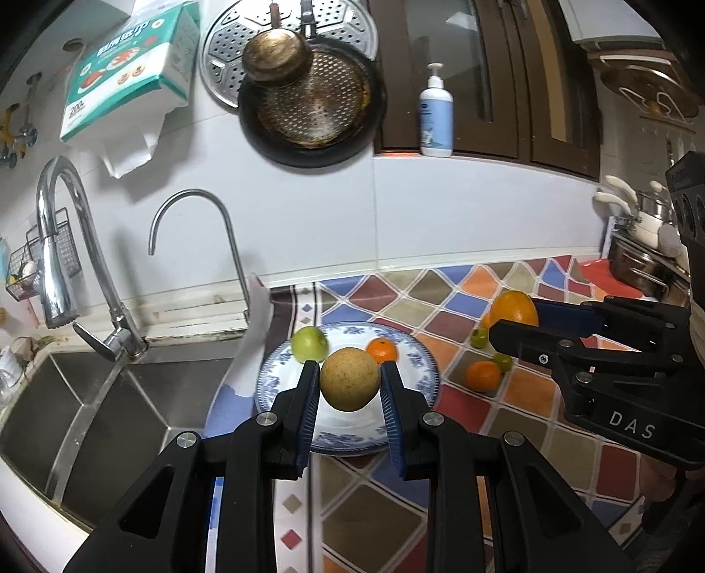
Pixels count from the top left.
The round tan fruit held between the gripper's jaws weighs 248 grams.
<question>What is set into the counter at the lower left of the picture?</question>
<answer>A stainless steel sink</answer>
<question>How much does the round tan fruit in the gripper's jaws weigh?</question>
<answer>The round tan fruit weighs 248 grams.</answer>
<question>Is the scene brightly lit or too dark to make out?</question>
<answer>Brightly lit</answer>
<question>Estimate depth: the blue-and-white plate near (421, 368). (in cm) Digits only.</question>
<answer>31.7</answer>
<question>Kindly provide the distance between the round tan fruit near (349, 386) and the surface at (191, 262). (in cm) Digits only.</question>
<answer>45.9</answer>
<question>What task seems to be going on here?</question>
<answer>Moving fruit with grippers</answer>
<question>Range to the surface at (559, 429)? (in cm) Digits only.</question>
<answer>20.9</answer>
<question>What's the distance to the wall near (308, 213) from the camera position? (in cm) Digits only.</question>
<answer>43.4</answer>
